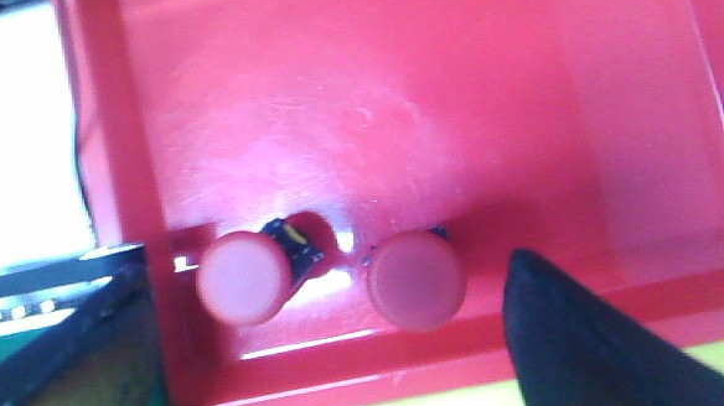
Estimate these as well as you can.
The fingertips lie closer to one of the red tray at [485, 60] and the red button at [417, 274]: the red button.
